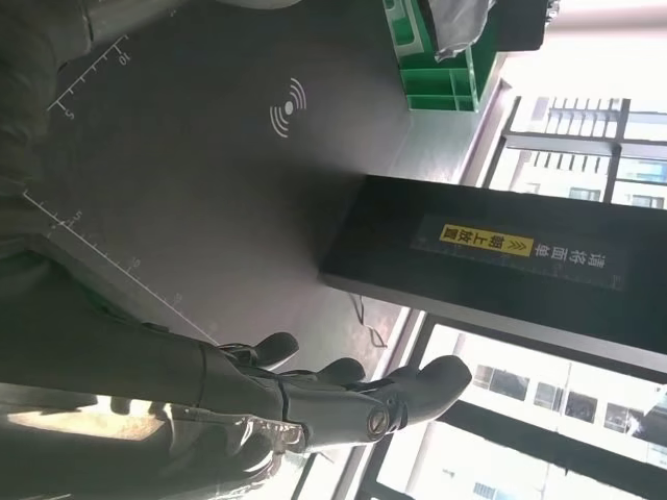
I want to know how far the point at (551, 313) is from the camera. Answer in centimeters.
37.9
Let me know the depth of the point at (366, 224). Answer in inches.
19.5
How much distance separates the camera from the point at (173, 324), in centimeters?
32.6
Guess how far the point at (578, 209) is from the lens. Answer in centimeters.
42.0
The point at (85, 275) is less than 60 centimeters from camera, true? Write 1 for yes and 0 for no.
1
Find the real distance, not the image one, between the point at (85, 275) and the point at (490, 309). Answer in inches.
12.5
